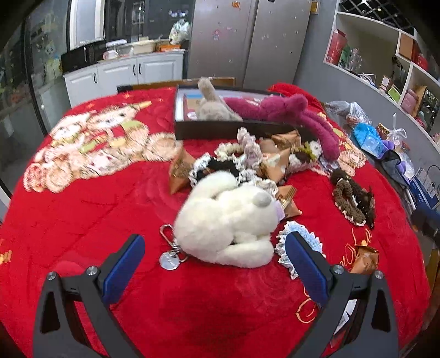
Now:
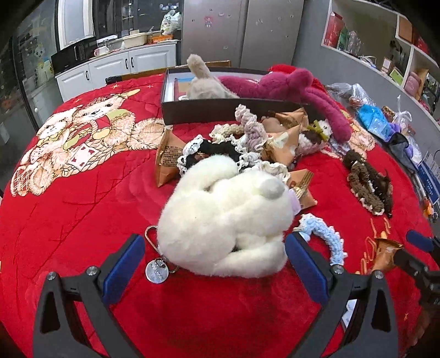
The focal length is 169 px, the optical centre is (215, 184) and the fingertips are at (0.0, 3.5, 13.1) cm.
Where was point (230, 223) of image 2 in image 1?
[229, 224]
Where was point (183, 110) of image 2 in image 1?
[192, 128]
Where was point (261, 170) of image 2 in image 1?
[255, 185]
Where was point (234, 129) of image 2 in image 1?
[235, 148]
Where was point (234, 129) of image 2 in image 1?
[236, 148]
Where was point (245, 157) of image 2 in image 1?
[244, 173]
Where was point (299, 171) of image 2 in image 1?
[285, 187]
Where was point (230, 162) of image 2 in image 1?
[231, 178]
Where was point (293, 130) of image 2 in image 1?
[284, 152]
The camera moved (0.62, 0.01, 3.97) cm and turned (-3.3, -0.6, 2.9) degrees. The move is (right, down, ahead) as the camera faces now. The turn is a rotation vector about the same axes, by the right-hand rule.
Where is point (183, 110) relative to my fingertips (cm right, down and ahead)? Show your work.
Same point in image 1: (192, 128)
Lens distortion: small
With the camera's turn undone = (192, 128) rotated by (3.3, 0.6, -2.9) degrees = (190, 118)
Shift in y = 118 - 110 = 8 px, too small to triangulate
Estimated depth ≈ 21.7 cm
Right of the camera ≈ -4.5 cm
Down from the camera ≈ -10.3 cm
From the fingertips = (right, down, depth) - fingertips = (-4.5, -10.3, 21.7) - (0.0, 3.5, 13.1) = (-4.5, -13.8, 8.6) cm
Between the fingers? no
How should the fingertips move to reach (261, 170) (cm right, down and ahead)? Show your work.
Same point in image 1: (255, 185)
Lens distortion: small
With the camera's turn undone = (255, 185) rotated by (3.3, 0.6, -2.9) degrees = (257, 173)
Shift in x = 257 - 261 = -4 px, too small to triangulate
Estimated depth ≈ 14.2 cm
Right of the camera = (x - centre x) * depth / focal length = (261 - 215) * 14.2 / 169 = 3.9 cm
Down from the camera = (y - centre y) * depth / focal length = (170 - 184) * 14.2 / 169 = -1.2 cm
From the fingertips = (right, down, depth) - fingertips = (3.9, -1.2, 14.2) - (0.0, 3.5, 13.1) = (3.9, -4.7, 1.1) cm
Between the fingers? no
